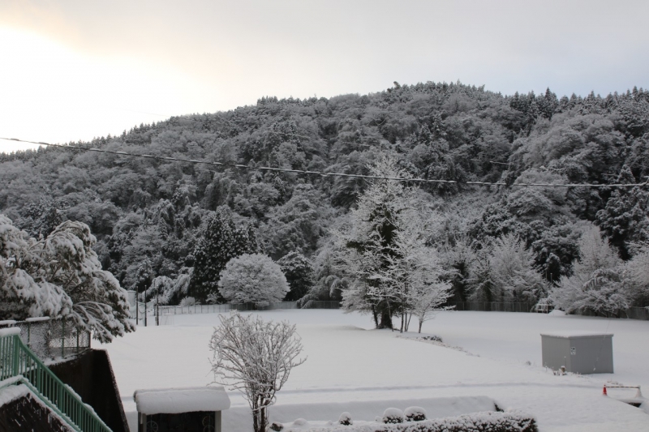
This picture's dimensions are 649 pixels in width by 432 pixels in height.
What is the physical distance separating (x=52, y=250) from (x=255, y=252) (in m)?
48.5

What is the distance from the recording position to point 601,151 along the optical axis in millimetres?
60125

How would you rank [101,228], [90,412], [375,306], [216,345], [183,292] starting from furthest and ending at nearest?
[101,228], [183,292], [375,306], [216,345], [90,412]

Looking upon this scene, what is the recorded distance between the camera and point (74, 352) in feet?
33.2

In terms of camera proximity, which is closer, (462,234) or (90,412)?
(90,412)

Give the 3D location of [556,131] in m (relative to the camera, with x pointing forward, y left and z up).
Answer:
(64.50, -28.00, 10.17)

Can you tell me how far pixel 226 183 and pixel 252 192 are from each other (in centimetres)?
402

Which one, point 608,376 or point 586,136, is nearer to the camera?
point 608,376

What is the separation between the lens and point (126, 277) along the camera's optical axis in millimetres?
62531

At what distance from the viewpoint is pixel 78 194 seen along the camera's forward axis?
72.6 metres

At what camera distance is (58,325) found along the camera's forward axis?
9914mm

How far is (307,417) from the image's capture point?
9.87 m

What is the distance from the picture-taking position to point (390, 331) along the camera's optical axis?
26.3 meters

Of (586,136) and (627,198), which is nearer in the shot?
(627,198)

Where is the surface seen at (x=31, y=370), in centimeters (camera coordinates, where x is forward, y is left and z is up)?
(673, 369, -195)

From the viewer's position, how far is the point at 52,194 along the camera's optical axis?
2862 inches

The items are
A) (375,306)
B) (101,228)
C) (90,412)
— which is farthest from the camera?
(101,228)

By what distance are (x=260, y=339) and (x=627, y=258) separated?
47.5 m

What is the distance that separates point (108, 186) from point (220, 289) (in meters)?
33.9

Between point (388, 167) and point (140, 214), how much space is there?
2084 inches

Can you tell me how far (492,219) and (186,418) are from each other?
5061 cm

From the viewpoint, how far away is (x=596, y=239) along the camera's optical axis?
41.4m

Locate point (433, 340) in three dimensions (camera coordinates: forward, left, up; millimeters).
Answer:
(22047, -4494, -5145)
